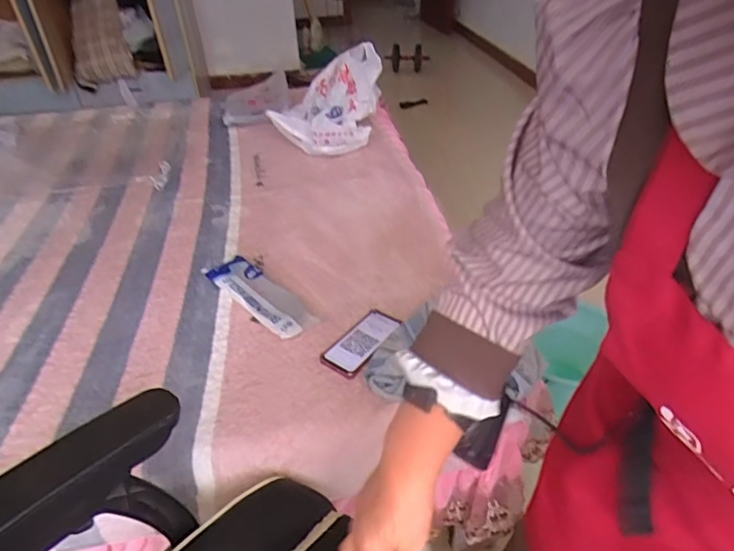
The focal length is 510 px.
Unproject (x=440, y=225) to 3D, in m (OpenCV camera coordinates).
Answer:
(0.194, -0.132, 1.343)

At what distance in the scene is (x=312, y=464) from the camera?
808mm

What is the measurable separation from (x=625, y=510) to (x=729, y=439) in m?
0.325

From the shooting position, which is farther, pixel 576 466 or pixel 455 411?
pixel 576 466

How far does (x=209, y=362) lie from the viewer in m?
0.948

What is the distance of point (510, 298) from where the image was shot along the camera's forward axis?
0.399m

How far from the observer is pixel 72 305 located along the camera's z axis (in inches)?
44.30

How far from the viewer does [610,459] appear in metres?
0.542

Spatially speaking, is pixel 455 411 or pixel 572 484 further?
pixel 572 484

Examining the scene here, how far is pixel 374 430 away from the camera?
0.816 meters

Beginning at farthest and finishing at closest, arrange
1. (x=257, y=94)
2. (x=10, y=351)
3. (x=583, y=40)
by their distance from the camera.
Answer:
1. (x=257, y=94)
2. (x=10, y=351)
3. (x=583, y=40)

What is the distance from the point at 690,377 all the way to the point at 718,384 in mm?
14

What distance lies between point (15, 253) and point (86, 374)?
54.1 cm

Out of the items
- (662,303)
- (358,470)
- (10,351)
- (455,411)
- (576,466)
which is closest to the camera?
(662,303)

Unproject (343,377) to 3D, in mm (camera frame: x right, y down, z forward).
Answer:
(-41, 182, 904)

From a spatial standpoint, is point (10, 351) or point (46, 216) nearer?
point (10, 351)

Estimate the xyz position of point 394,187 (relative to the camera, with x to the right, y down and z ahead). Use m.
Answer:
(0.084, -0.266, 1.531)

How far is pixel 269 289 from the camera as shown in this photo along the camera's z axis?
42.55 inches

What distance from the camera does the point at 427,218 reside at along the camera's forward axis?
136.4 cm

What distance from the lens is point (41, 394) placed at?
2.967 feet

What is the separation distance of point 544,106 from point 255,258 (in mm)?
1058

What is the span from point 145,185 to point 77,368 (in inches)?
30.37

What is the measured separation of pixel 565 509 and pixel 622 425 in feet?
0.498
